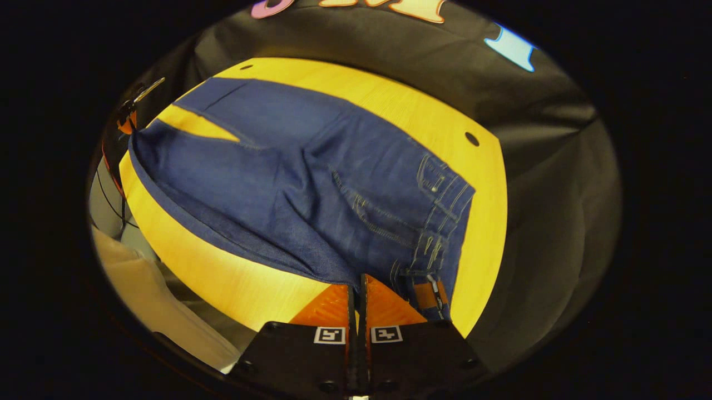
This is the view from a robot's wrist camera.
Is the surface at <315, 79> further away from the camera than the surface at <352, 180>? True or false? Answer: True.
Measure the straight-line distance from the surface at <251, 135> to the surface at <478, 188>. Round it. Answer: Approx. 0.46 m.
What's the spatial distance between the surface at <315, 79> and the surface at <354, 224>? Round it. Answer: Approx. 0.42 m.
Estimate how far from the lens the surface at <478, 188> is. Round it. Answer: Approx. 0.32 m.
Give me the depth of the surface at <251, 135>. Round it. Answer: Approx. 0.25 m.
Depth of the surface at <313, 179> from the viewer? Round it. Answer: Approx. 0.25 m.
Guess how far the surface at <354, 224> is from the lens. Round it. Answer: Approx. 0.24 m.
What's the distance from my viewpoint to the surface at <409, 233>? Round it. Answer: Approx. 0.25 m.
